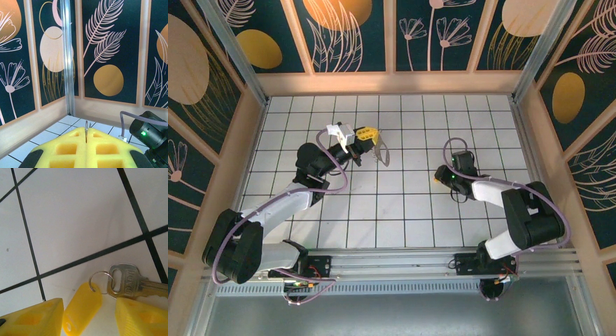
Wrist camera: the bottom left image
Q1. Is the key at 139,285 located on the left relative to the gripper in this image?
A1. No.

